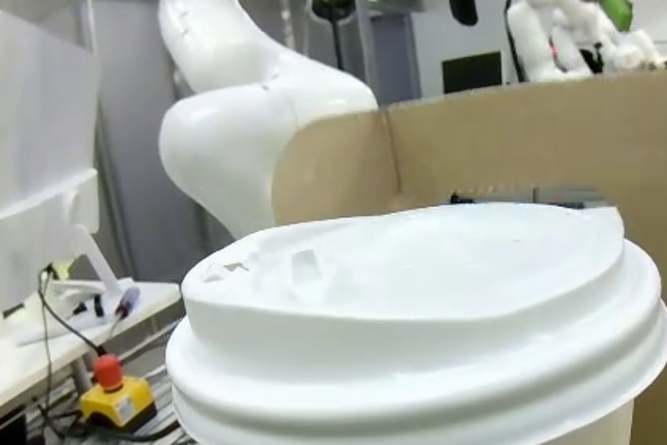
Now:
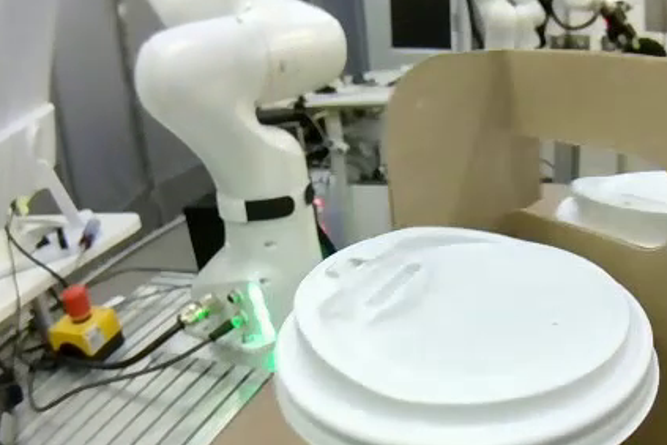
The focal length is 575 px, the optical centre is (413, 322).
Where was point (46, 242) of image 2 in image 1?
[83, 308]
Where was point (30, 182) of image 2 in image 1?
[66, 247]
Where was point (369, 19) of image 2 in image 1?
[424, 89]
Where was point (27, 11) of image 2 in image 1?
[65, 76]
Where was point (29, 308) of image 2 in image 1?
[67, 373]
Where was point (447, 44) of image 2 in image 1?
hidden
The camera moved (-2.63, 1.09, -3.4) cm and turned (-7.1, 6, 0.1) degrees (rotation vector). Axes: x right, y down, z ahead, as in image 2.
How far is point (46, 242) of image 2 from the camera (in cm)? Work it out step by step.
In image 1: (83, 308)
Lens distortion: too large to triangulate
Depth: about 79.6 cm
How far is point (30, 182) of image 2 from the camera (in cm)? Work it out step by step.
In image 1: (66, 247)
Lens distortion: too large to triangulate
Depth: about 73.6 cm
